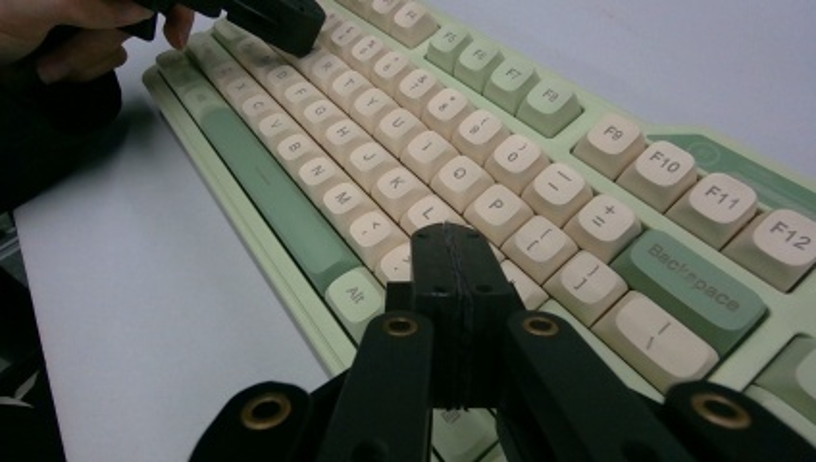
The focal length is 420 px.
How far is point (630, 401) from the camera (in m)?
0.05
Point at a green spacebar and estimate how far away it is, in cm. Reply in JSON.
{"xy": [316, 245], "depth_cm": 15.1}
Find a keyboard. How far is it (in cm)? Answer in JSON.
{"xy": [408, 129], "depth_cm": 16.9}
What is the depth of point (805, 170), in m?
0.17
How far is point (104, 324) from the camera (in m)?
0.18
